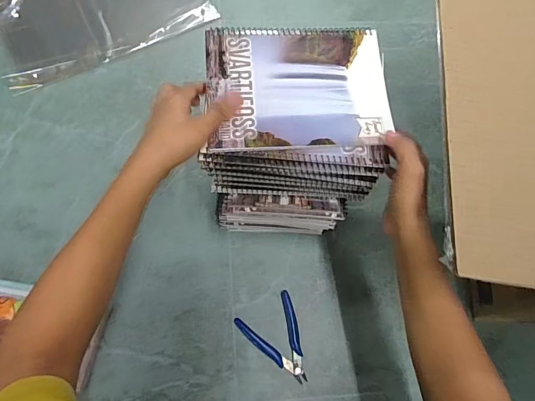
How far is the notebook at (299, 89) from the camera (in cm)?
41.6
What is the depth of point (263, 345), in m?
0.536
